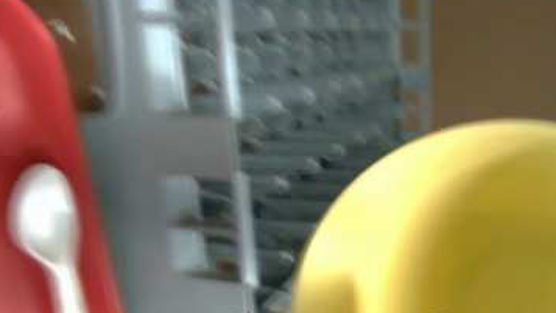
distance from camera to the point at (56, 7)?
293 millimeters.
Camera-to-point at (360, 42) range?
603 millimeters.
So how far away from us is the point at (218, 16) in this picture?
254 millimeters.
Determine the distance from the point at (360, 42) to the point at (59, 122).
405 millimeters.
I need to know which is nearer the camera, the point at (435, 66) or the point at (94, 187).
The point at (94, 187).
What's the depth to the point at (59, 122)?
281 millimeters.
